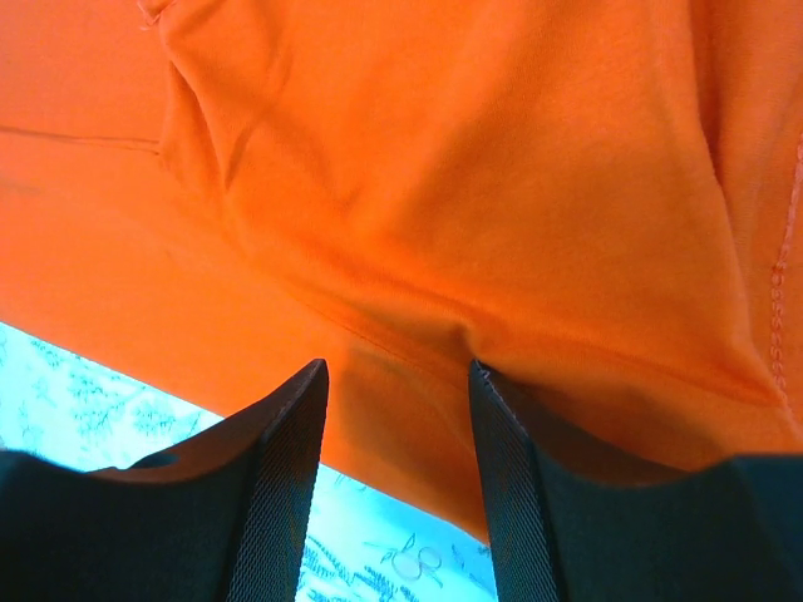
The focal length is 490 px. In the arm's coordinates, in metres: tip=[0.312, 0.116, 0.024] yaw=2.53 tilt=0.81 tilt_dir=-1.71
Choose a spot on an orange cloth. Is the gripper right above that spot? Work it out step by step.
Orange cloth: pixel (399, 191)
Where the gripper would land: (404, 365)
Error right in the image ≈ -0.001 m
Error up in the image ≈ 0.053 m
Image right, in the arm's axes = (cos(yaw), sin(yaw)) = (cos(2.53), sin(2.53)) = (-0.819, 0.574)
Image up, in the arm's axes = (-sin(yaw), cos(yaw)) = (-0.574, -0.819)
Move = error right × image right + error up × image up = -0.001 × (-0.819, 0.574) + 0.053 × (-0.574, -0.819) = (-0.030, -0.044) m
Target = tip + move = (0.312, 0.116) + (-0.030, -0.044) = (0.282, 0.072) m
Length of the move = √((-0.030)² + (-0.044)²) = 0.053 m
Lined up (within 0.02 m)? 0.053 ≥ 0.02, so no
